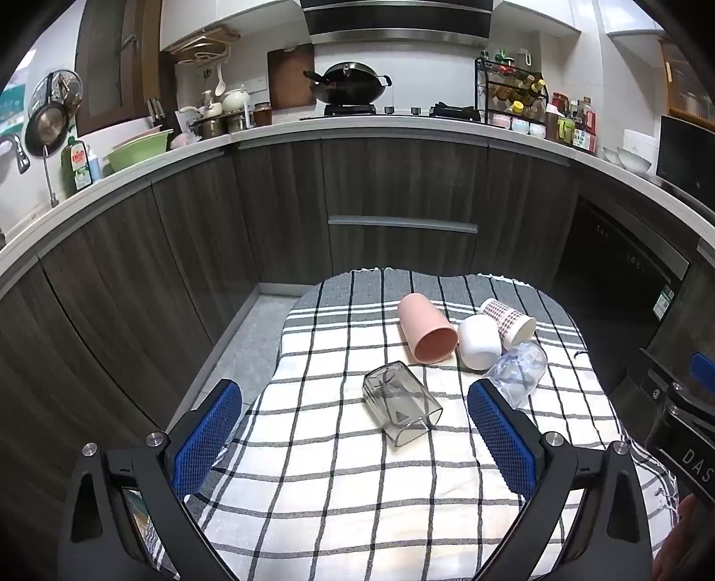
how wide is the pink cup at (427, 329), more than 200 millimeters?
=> No.
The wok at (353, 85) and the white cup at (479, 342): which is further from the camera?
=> The wok.
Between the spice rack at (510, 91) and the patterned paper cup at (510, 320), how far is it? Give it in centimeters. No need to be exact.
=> Roughly 126 centimeters.
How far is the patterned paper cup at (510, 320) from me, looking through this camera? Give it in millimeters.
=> Roughly 391 millimeters.
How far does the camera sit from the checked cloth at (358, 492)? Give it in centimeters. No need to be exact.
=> Roughly 26 centimeters.
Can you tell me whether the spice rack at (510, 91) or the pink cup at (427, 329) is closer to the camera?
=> The pink cup.
